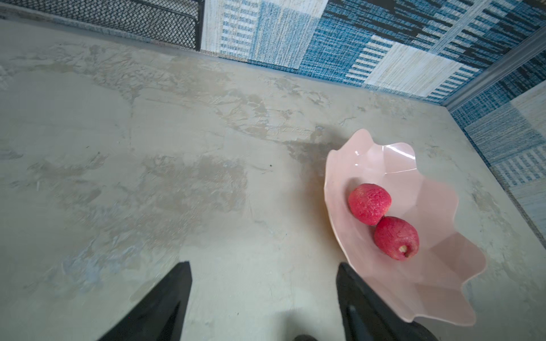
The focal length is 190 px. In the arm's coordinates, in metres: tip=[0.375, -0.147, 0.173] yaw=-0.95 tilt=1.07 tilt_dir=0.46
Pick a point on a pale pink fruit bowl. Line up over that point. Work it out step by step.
Pale pink fruit bowl: pixel (418, 284)
Where the gripper would land: (222, 289)
Gap right in the picture ~ 0.260 m
Gap up in the picture ~ 0.006 m
Picture right, in the arm's axes = (cos(yaw), sin(yaw)) = (cos(-0.95), sin(-0.95)) = (0.582, -0.813)
Picture up, in the arm's axes = (-sin(yaw), cos(yaw)) = (0.813, 0.582)
Move = gap right * picture right + gap up * picture up = 0.260 * (0.582, -0.813) + 0.006 * (0.813, 0.582) = (0.156, -0.208) m
New position = tip + move = (0.375, -0.147) + (0.156, -0.208) = (0.531, -0.355) m
Length of the move = sqrt(0.156**2 + (-0.208)**2) = 0.260 m
Lined up before moving (within 0.02 m)? 0.260 >= 0.02, so no
